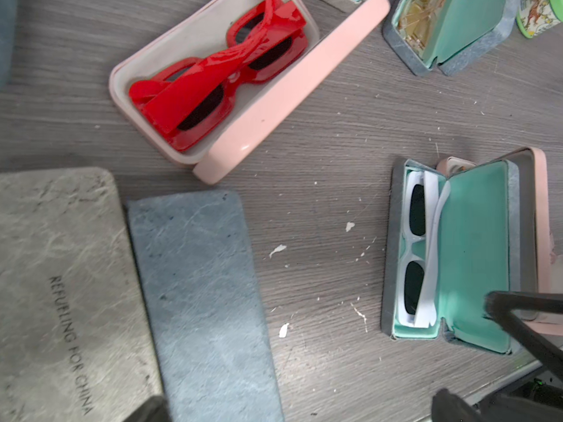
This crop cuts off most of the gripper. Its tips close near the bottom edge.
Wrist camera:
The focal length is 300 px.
Q1. Work out where to send the fingers, relative to themselves, to reach the closed beige-grey case at [49, 311]. (in cm)
A1. Left by 11.6 cm, then up by 0.0 cm, then forward by 4.9 cm.

Q2. How long is a straight line from the fingertips to the open teal-lined case at [453, 256] (cm)?
A2. 26.0 cm.

